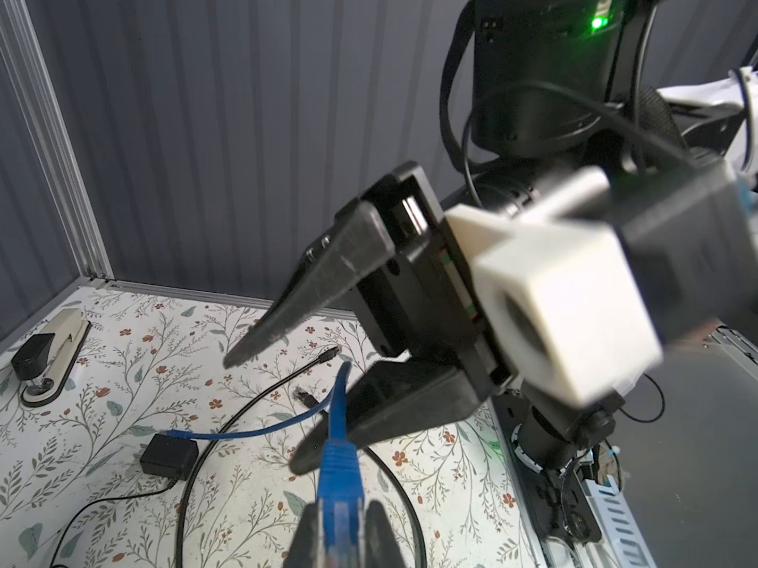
Measured end to end, the stapler is approximately 13.7 cm.
